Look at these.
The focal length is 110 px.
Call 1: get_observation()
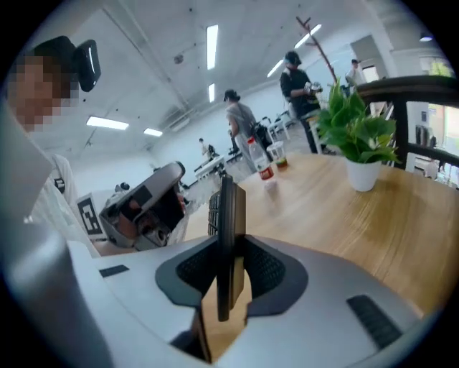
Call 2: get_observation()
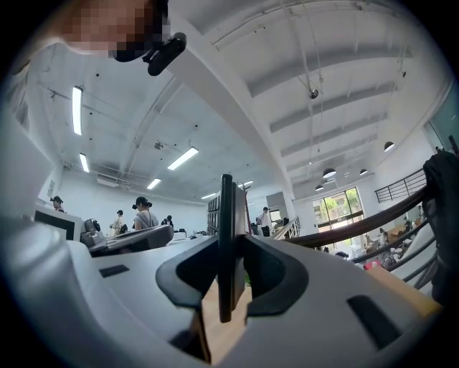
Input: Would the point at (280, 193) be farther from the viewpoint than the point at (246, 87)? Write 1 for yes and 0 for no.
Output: 1
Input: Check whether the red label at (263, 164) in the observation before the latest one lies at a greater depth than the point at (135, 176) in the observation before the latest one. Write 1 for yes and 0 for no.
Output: 0
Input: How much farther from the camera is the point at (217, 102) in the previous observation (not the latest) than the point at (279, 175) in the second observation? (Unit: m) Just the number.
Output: 2.02
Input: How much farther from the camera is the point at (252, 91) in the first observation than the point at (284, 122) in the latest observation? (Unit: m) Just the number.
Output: 1.88
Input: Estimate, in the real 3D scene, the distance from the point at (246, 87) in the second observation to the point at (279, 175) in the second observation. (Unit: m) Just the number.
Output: 2.22
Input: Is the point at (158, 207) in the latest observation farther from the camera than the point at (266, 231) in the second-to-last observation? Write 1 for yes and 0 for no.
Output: 1
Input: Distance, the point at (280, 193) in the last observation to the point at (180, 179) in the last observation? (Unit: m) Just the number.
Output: 5.53
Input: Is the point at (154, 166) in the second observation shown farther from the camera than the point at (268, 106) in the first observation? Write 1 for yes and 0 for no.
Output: 0
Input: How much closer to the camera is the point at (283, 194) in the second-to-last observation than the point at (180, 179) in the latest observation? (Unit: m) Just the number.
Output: 5.22
